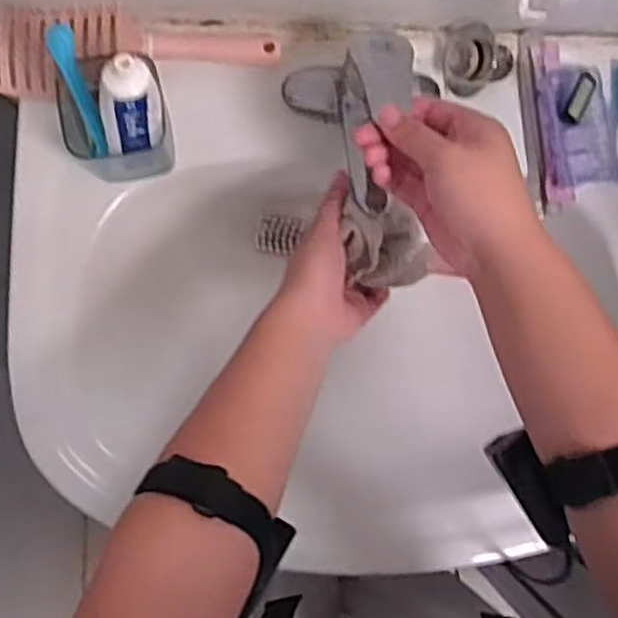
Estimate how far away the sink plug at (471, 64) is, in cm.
63.1
